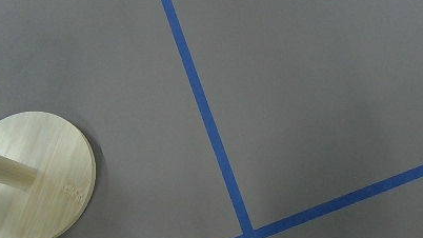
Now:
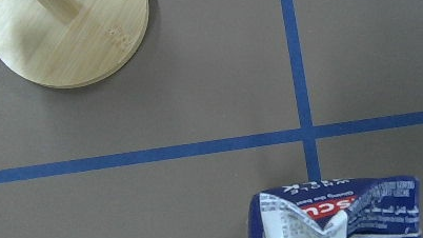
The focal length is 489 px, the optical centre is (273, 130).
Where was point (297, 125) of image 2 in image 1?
[239, 232]
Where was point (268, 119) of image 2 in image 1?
[214, 232]
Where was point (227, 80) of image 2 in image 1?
[173, 206]
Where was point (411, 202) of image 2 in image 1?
out of view
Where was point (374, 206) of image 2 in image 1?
out of view
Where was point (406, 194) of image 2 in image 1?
out of view
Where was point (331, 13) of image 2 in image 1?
[250, 127]
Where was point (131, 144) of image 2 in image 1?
out of view
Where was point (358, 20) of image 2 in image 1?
[273, 128]
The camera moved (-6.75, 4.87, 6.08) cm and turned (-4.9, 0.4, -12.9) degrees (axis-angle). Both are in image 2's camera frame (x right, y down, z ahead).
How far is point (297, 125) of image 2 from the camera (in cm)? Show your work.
Same point in image 1: (239, 232)
Lens distortion: small
With the camera's turn undone = (239, 232) rotated by (4.9, -0.4, 12.9) degrees = (219, 179)
Disparity in x = 219 − 297 = -78 px
Pixels from centre = 219 − 273 = -54 px
Depth = (focal length × move right − pixels from centre × move ahead) / disparity = (489 × (-6.75) − (-54) × 6.08) / (-78) = (-3300.75 − (-328.32)) / (-78) = -2972.43 / (-78) = 38.1 cm
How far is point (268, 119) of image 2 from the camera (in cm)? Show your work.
Same point in image 1: (214, 232)
Lens distortion: small
With the camera's turn undone = (214, 232) rotated by (4.9, -0.4, 12.9) degrees = (195, 174)
Disparity in x = 195 − 268 = -73 px
Pixels from centre = 195 − 273 = -78 px
Depth = (focal length × move right − pixels from centre × move ahead) / disparity = (489 × (-6.75) − (-78) × 6.08) / (-73) = (-3300.75 − (-474.24)) / (-73) = -2826.51 / (-73) = 38.7 cm
